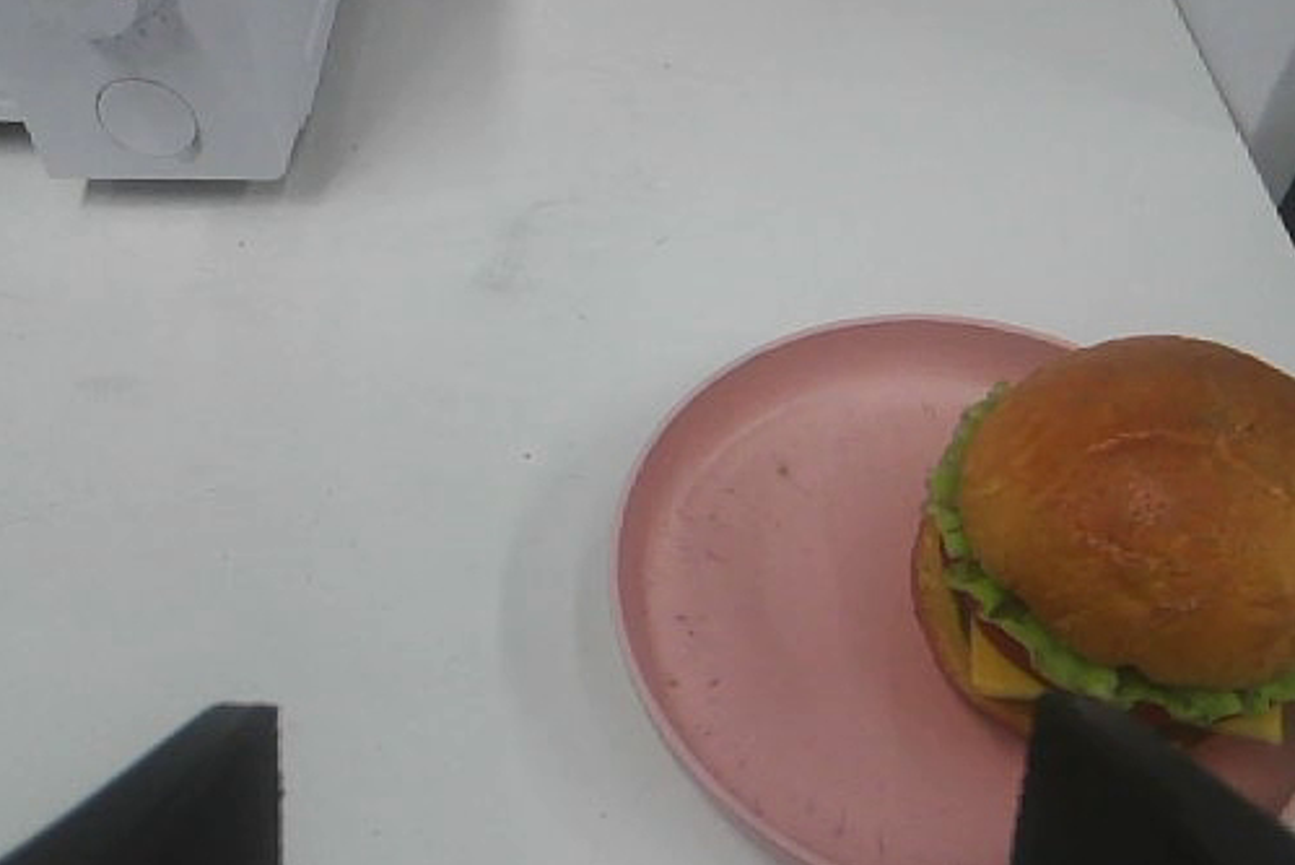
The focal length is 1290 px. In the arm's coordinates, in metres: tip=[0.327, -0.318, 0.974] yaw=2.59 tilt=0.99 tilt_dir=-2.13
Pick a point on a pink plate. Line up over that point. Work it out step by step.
Pink plate: pixel (782, 614)
Where the gripper would land: below the picture
Error right in the picture ≈ 0.052 m
Error up in the picture ≈ 0.149 m
Picture right, in the arm's axes = (cos(yaw), sin(yaw)) = (cos(2.59), sin(2.59)) = (-0.852, 0.524)
Picture up, in the arm's axes = (-sin(yaw), cos(yaw)) = (-0.524, -0.852)
Move = error right · picture right + error up · picture up = 0.052 · (-0.852, 0.524) + 0.149 · (-0.524, -0.852) = (-0.122, -0.100) m
Goal = tip + move = (0.327, -0.318) + (-0.122, -0.100) = (0.205, -0.418) m
Distance to move = √((-0.122)² + (-0.100)²) = 0.158 m
Lined up before moving (within 0.02 m)? 0.158 ≥ 0.02, so no
